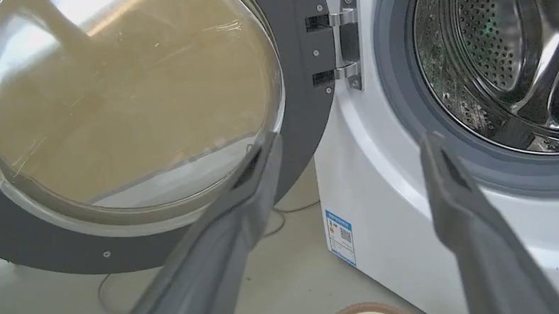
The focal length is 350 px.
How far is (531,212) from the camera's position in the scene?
0.362 metres

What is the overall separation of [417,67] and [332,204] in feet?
0.994

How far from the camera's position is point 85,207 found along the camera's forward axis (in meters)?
0.408

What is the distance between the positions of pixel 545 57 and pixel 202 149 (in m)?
0.635

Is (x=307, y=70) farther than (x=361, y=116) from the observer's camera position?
No

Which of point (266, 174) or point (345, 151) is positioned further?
point (345, 151)

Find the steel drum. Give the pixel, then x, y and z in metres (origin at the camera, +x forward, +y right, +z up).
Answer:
(551,33), at (0.546, 0.501, 0.227)

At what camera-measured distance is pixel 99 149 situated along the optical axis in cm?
38.7

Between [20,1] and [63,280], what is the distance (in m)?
0.727

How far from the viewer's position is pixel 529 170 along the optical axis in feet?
1.165

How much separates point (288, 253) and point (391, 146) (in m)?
0.419

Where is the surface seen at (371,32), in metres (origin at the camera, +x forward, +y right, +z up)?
(0.440, 0.121, 0.166)

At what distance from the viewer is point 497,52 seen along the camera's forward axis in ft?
2.092

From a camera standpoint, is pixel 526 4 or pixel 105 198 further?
pixel 526 4

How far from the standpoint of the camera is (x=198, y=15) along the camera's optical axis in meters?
0.362

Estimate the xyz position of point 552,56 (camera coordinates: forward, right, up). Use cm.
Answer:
(55.9, 51.1, 18.7)

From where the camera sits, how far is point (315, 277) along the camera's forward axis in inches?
29.18

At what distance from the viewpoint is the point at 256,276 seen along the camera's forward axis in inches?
30.58
